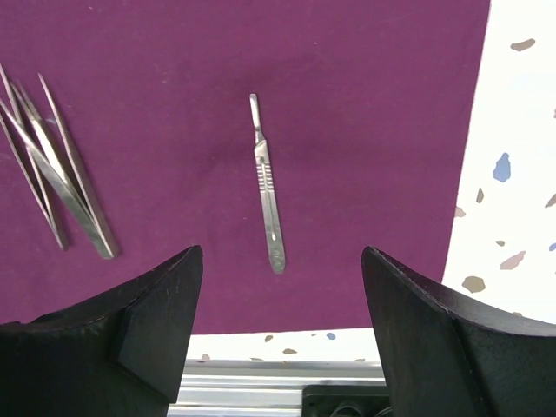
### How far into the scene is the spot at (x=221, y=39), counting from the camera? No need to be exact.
8 in.

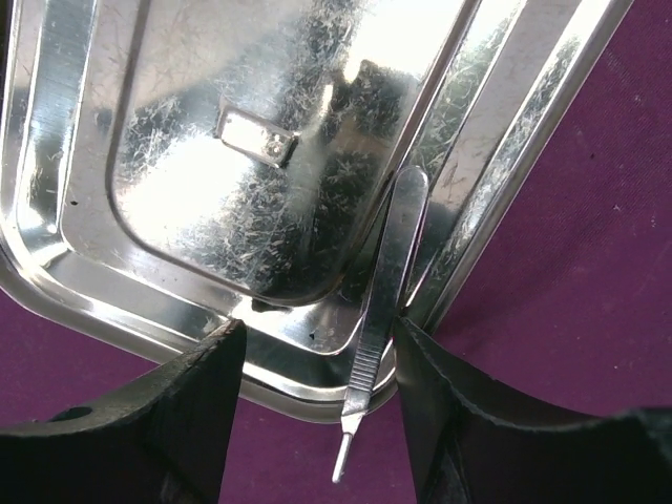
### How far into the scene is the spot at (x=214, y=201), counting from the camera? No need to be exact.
6 in.

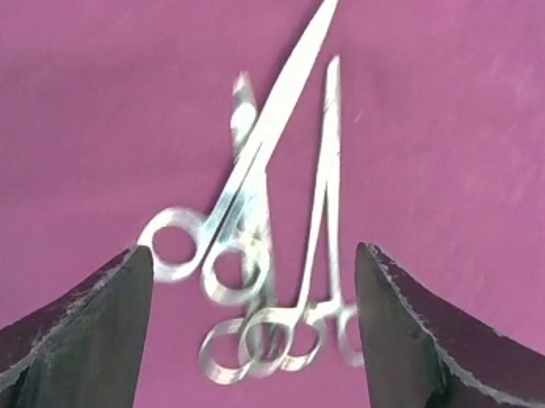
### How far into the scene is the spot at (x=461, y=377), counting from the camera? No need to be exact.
3 in.

